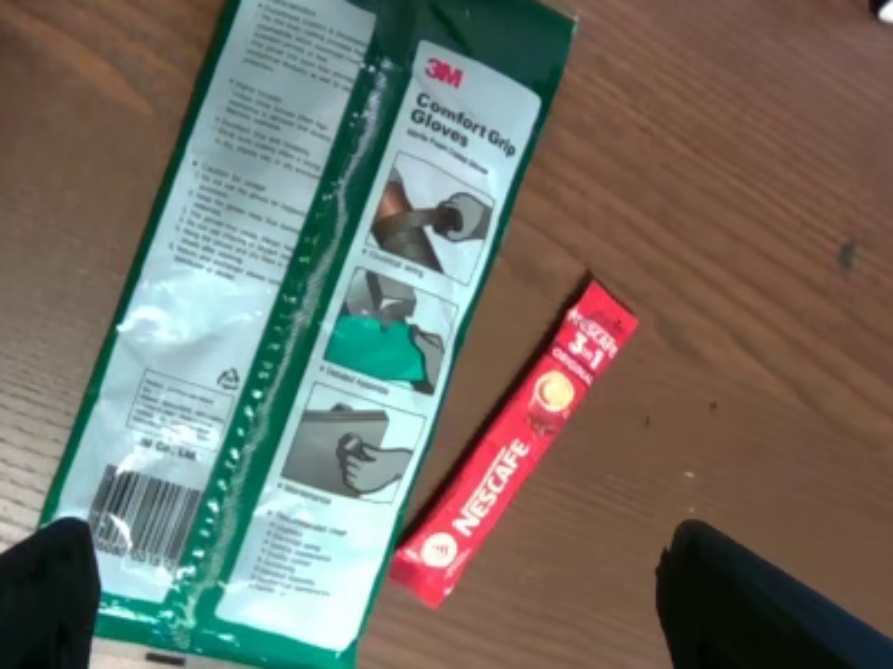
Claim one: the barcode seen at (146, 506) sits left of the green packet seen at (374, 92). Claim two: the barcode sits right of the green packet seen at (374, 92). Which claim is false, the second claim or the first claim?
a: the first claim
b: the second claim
b
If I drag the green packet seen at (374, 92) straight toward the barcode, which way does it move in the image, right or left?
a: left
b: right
a
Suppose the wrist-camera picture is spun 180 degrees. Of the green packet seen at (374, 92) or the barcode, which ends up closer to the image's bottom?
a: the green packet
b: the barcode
a
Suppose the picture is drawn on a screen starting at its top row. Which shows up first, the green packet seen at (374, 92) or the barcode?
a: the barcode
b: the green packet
b
